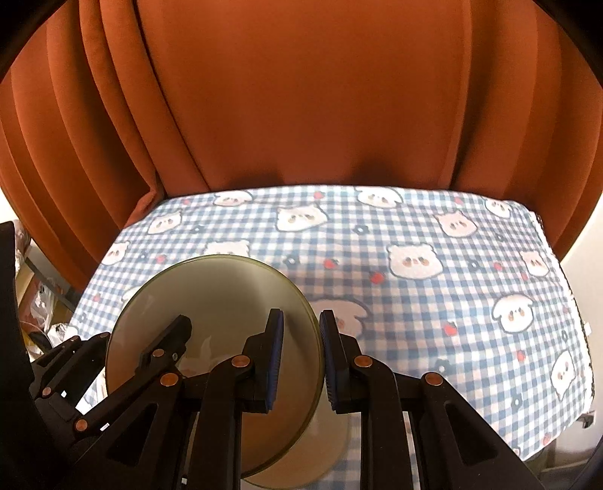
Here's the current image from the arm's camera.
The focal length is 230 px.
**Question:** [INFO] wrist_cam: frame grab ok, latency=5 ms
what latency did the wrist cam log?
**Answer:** The wrist cam logged a latency of 5 ms.

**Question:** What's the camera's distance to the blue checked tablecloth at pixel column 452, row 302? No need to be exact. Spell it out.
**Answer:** thirty centimetres

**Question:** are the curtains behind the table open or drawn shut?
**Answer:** They're drawn shut across the back of the table.

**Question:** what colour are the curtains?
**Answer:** rusty orange-brown

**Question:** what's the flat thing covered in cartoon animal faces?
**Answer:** It's a checked tablecloth spread over the table.

